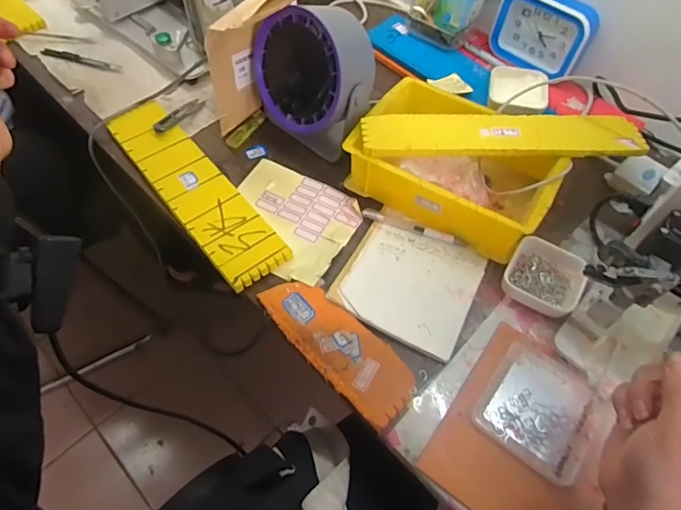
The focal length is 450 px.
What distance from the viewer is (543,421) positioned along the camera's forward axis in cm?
45.1

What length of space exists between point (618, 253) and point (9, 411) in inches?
18.82

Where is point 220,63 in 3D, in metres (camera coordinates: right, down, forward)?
(-0.151, -0.239, 0.567)

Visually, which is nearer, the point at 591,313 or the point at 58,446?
the point at 591,313

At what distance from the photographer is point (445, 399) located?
0.459 meters

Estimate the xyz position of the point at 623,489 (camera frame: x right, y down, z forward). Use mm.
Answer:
(203, 168, 325)

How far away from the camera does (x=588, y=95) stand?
0.683m

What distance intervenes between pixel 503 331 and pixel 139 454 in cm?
90.7

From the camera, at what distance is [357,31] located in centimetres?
54.5

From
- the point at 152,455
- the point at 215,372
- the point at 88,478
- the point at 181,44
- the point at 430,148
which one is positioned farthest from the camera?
the point at 215,372

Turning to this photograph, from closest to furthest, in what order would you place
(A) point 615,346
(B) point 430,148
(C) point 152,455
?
(A) point 615,346
(B) point 430,148
(C) point 152,455

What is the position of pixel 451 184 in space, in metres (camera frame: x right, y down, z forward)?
(0.138, -0.088, 0.564)

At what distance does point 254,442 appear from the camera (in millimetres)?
1113

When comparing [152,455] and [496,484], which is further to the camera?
[152,455]

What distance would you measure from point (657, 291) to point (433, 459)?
24.6cm

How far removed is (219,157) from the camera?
2.109 feet

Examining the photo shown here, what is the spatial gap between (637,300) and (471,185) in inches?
9.09

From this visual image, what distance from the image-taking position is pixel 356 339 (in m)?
0.485

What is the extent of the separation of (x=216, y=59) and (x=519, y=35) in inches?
18.25

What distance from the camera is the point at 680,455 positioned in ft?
0.980

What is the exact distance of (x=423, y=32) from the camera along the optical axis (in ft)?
2.438

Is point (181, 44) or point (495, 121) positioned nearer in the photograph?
point (495, 121)

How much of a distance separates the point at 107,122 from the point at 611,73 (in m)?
0.749
